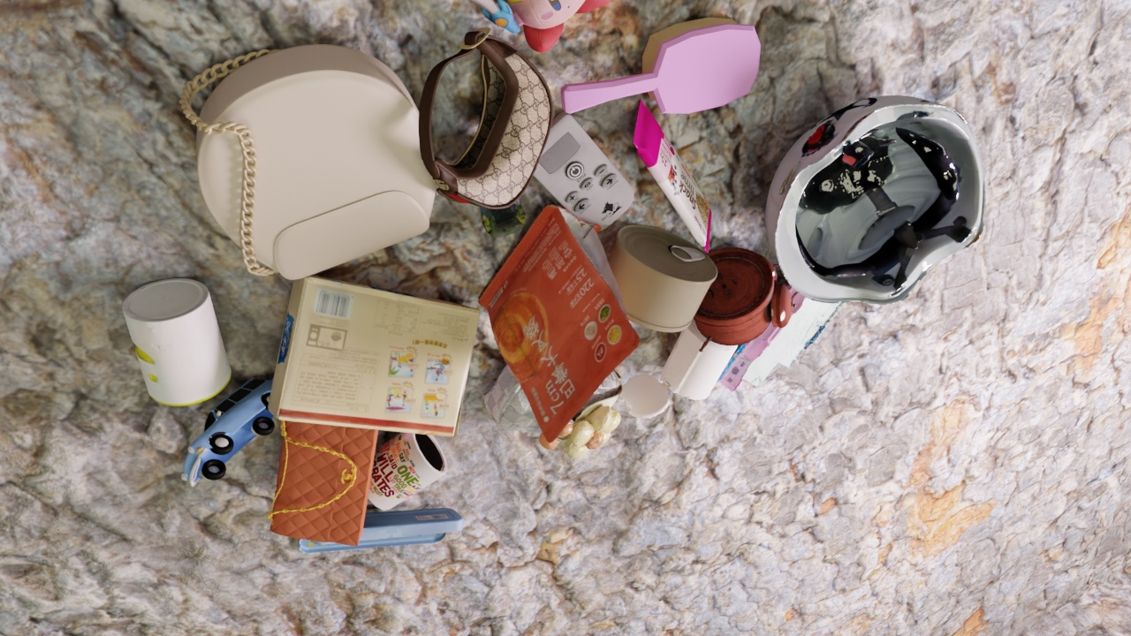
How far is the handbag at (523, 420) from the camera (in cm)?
104.6
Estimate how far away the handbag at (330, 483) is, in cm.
96.2
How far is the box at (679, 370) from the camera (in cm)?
110.6
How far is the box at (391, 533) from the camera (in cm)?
111.7
